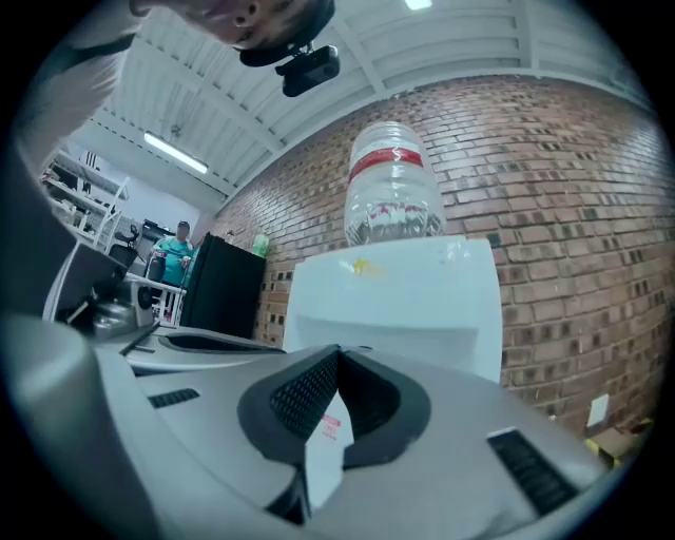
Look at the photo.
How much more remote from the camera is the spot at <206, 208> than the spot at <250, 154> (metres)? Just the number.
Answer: 0.71
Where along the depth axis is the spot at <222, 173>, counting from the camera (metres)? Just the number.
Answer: 2.32
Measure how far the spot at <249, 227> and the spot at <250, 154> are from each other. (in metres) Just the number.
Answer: 1.60
